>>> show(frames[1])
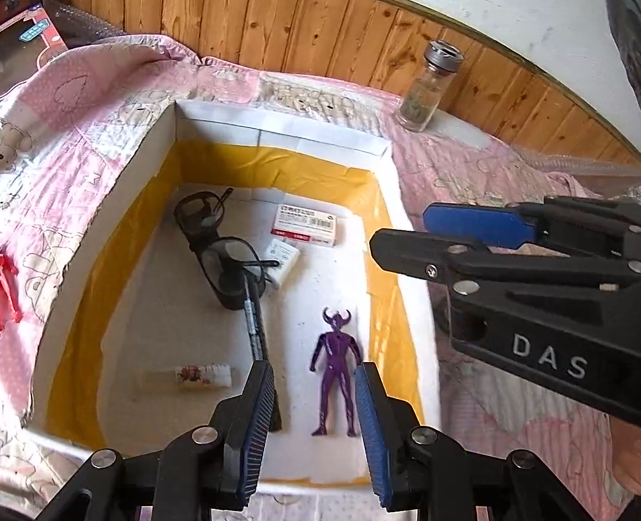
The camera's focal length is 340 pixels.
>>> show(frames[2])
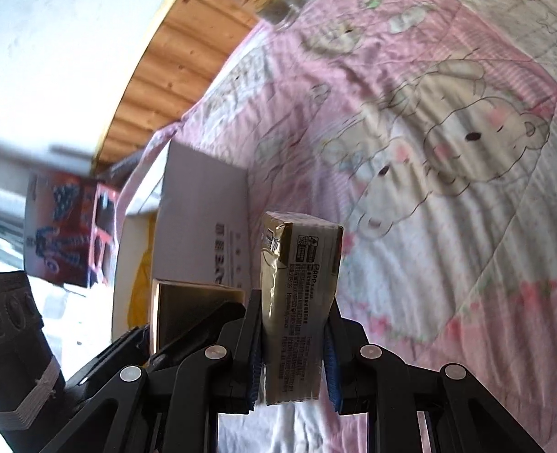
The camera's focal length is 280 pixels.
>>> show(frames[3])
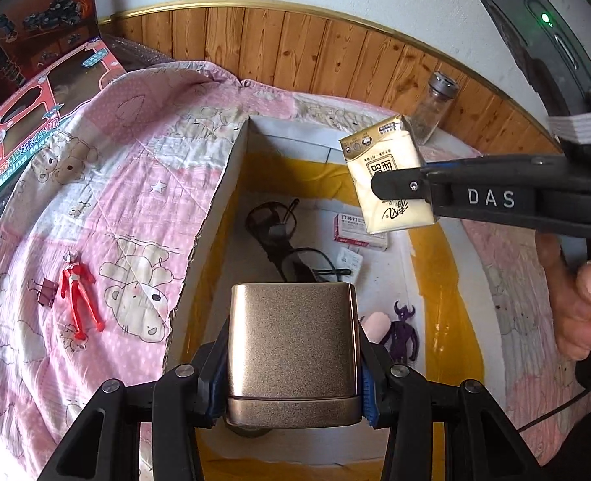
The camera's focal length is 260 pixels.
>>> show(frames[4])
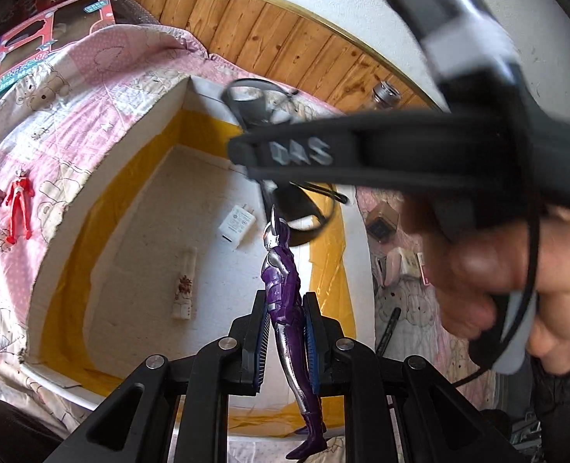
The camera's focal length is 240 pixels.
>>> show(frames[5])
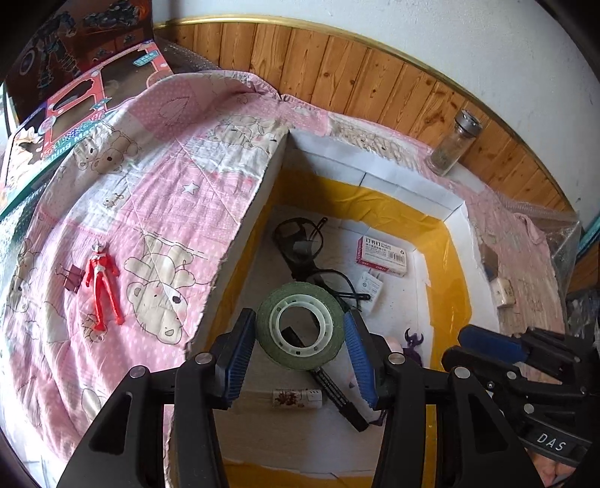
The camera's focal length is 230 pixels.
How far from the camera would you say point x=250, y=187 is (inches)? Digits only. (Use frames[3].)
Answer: 12.4
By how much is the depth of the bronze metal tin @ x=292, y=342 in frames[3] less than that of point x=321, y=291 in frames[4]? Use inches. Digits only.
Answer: 6.5
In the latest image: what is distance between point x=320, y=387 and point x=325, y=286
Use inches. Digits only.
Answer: 4.2
